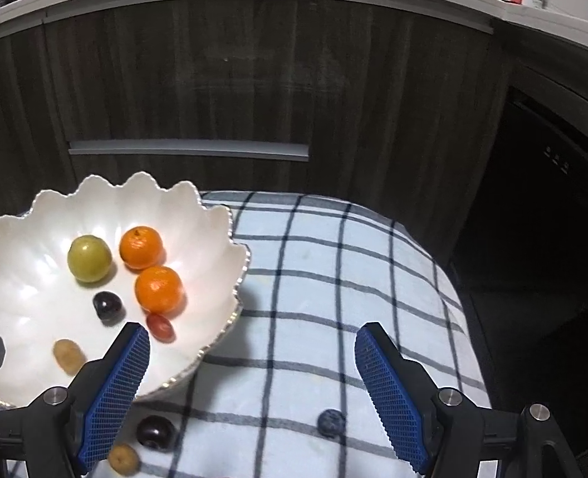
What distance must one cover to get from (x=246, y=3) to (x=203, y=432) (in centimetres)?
64.3

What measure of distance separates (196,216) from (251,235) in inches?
2.98

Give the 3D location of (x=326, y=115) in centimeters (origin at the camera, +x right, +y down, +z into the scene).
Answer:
(7.0, -24.7, 66.0)

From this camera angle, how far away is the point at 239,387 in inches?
9.96

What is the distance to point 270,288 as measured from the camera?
0.34 m

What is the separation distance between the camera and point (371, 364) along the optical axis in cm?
10.6

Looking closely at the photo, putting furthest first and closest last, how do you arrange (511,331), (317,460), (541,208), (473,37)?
(511,331) > (473,37) > (541,208) > (317,460)

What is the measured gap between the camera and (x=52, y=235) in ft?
1.04

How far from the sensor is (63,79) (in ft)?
1.92

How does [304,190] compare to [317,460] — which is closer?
[317,460]

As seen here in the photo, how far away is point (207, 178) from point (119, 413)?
71.6cm

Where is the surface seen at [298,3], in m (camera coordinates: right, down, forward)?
(0.020, -0.422, 0.516)

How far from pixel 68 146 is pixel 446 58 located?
2.901ft

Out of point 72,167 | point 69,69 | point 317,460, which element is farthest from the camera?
point 72,167

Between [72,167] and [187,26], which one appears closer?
[187,26]

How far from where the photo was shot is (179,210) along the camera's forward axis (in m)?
0.35

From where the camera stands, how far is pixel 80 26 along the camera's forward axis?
0.51m

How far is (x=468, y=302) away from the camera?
0.75 m

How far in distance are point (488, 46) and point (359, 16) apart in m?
0.28

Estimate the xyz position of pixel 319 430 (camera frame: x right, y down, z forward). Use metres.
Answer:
(0.022, 0.141, 0.227)

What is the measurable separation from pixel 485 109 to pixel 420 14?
0.24m

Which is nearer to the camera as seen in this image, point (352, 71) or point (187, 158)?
point (352, 71)

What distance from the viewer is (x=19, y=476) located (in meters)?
0.15
